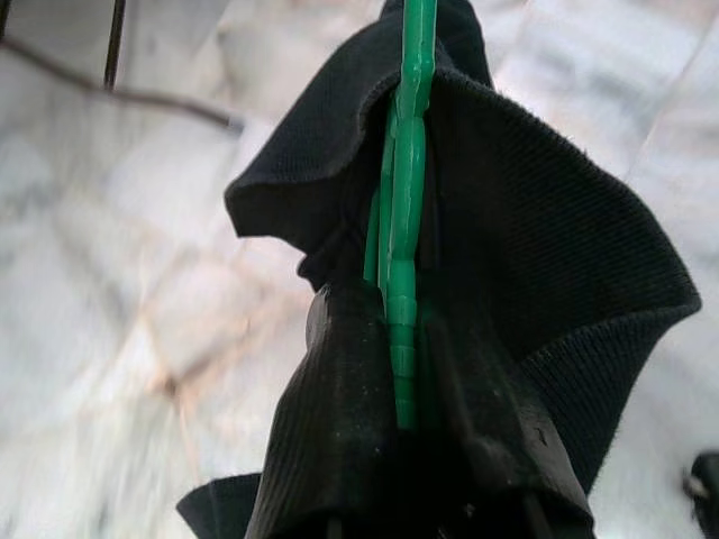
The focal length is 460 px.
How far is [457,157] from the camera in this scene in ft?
0.318

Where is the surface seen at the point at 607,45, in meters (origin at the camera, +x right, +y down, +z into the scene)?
(0.439, -0.409, 0.825)

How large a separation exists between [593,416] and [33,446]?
3.068ft

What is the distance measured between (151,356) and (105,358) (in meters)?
0.087

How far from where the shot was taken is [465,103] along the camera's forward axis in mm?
89

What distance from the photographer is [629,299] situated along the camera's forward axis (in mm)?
82

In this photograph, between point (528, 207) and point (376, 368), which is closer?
point (376, 368)

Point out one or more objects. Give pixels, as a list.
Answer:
- green hanger (402, 226)

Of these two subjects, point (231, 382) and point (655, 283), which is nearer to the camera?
point (655, 283)

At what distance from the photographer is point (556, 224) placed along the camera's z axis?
0.293 feet

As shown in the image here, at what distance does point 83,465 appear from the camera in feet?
2.378

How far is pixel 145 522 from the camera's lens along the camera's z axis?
26.73 inches

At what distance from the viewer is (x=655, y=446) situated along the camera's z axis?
2.028ft

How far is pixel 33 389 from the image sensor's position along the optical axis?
2.564 feet

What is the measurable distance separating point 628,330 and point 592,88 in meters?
0.874

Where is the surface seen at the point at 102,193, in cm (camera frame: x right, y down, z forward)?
(-50.4, -14.5, 86.2)

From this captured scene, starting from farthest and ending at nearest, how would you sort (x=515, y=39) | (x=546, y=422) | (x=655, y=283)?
(x=515, y=39), (x=655, y=283), (x=546, y=422)

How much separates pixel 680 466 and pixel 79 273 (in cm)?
100.5
